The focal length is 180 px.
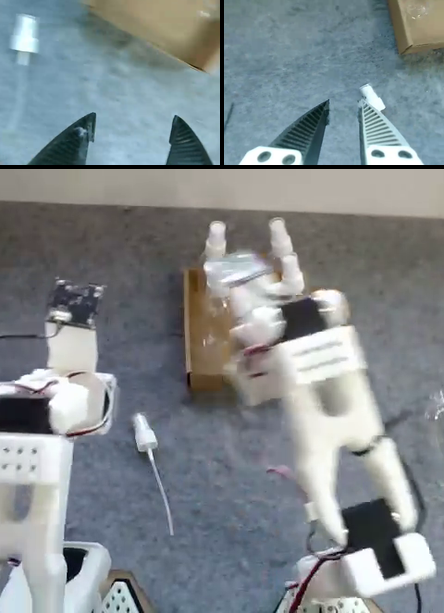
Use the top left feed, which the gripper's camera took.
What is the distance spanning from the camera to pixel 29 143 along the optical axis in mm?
256

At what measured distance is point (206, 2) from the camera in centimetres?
20.0

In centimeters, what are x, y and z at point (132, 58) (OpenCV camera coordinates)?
(2.8, -3.0, 22.0)

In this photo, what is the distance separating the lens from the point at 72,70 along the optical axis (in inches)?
8.93

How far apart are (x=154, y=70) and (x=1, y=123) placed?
0.221m

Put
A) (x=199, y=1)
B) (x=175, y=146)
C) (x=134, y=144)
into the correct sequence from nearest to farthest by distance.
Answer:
(x=175, y=146) < (x=199, y=1) < (x=134, y=144)

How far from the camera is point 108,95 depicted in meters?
0.234

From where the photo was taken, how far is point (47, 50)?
221 mm

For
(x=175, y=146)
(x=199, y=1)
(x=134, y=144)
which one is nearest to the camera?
(x=175, y=146)

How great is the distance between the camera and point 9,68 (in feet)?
0.748

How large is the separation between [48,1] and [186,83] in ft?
0.636

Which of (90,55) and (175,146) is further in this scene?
(90,55)

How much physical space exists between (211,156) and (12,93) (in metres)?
0.293

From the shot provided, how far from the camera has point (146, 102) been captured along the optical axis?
235 mm

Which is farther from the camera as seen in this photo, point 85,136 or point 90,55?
point 90,55

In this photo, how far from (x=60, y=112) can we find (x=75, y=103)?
0.084 feet

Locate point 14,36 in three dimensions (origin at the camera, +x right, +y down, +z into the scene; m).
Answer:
(-0.115, -0.055, 0.217)

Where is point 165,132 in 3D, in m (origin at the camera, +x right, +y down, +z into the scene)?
(0.078, 0.071, 0.247)

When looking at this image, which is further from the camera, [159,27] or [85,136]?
[159,27]

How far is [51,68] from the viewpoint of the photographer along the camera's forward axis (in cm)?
22.7

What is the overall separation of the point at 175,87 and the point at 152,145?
9.3cm

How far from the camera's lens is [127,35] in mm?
213

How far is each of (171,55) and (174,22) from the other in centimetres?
4.0
